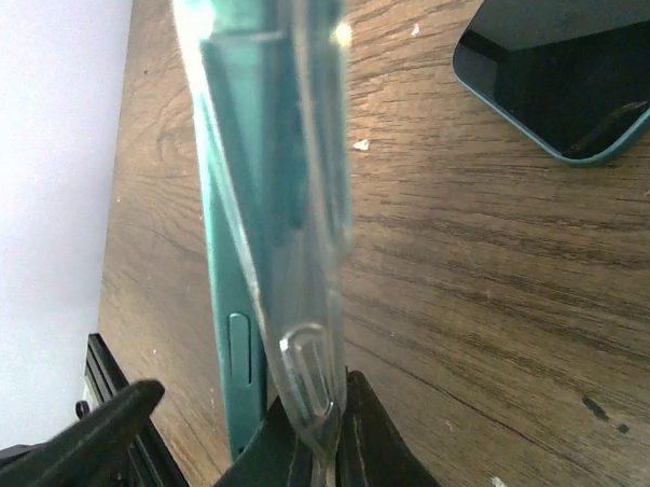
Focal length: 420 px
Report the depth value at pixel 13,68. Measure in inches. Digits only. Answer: 22.7
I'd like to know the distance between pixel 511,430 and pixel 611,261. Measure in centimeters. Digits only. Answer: 6.2
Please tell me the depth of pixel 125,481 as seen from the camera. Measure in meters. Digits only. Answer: 0.425
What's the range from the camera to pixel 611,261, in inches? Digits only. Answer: 4.6
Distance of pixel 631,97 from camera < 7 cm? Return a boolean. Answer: False
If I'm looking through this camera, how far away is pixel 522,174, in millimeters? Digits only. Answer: 140
